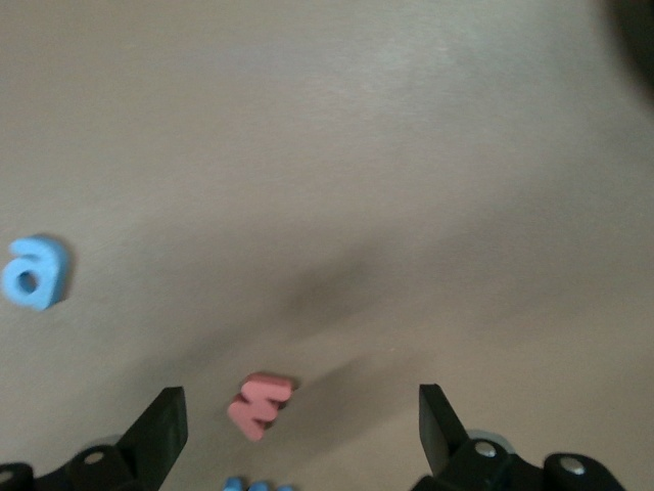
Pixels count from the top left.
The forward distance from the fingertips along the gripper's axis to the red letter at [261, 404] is 41 mm.
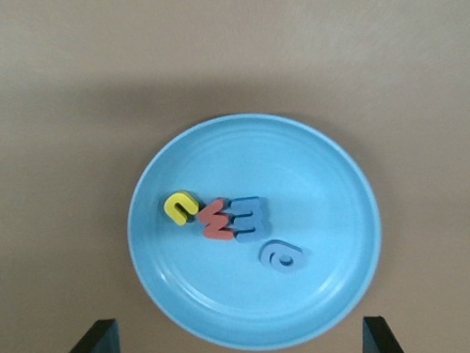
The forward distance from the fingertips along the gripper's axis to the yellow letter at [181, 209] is 177 mm.
